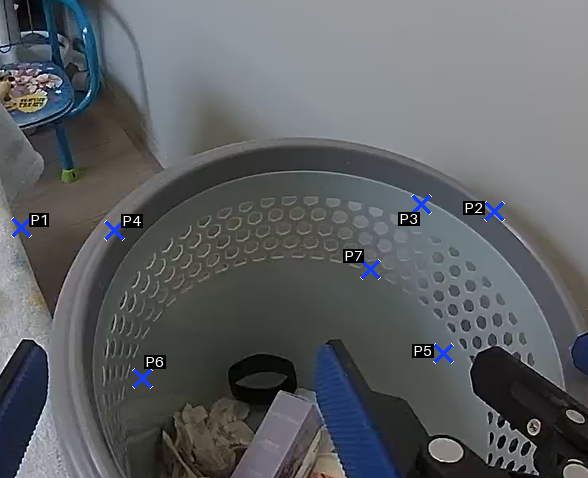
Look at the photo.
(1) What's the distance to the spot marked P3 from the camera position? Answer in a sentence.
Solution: From the viewpoint of this photo, the spot marked P3 is 301 millimeters away.
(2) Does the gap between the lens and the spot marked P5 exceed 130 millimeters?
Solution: Yep
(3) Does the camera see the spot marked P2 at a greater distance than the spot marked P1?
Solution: Nope
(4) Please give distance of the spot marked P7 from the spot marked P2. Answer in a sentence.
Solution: From the spot marked P7 to the spot marked P2 it is 101 millimeters.
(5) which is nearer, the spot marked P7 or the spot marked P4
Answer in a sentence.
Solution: Between the spot marked P7 and the spot marked P4, the one more in the foreground is the spot marked P4.
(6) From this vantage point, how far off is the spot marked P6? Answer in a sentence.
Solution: In this image, the depth of the spot marked P6 is roughly 280 millimeters.
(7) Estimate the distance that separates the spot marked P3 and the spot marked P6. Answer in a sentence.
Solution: Taking depth into account, the spot marked P3 and the spot marked P6 are 204 millimeters apart.
